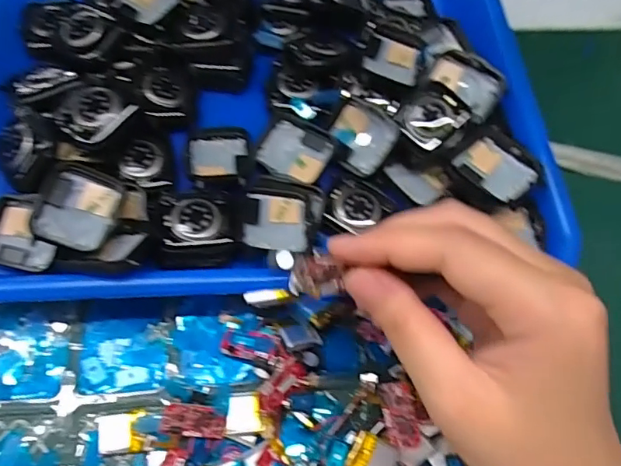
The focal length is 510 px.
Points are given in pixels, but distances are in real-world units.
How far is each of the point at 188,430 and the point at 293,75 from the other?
8.08 inches

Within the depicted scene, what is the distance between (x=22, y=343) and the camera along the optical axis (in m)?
0.245

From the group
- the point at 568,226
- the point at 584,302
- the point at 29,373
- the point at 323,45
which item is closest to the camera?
the point at 584,302

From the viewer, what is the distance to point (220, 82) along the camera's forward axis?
29.6 cm

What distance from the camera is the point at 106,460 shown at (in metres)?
0.230

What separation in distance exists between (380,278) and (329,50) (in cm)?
17.7

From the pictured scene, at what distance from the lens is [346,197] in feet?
0.911

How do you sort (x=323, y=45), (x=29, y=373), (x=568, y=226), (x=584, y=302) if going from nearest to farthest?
(x=584, y=302) < (x=29, y=373) < (x=568, y=226) < (x=323, y=45)

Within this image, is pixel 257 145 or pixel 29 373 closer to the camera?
pixel 29 373

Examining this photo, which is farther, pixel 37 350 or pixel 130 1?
pixel 130 1

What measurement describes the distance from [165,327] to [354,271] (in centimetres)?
11.9

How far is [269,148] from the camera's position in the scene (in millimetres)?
292

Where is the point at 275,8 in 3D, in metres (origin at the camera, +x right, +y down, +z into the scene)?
(-0.023, -0.142, 0.318)

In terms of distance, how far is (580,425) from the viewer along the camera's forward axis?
0.166 metres

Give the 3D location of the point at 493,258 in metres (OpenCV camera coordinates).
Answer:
(0.058, 0.008, 0.166)

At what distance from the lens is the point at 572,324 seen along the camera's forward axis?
0.160 metres

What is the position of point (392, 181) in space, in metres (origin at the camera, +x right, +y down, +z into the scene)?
(0.045, -0.029, 0.290)

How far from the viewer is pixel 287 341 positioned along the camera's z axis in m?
0.252

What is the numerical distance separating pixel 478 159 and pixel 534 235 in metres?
0.049

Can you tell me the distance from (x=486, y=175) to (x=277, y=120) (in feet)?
0.394

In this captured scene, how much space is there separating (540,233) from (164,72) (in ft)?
0.736

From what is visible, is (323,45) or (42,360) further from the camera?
(323,45)

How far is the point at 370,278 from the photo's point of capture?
186 millimetres
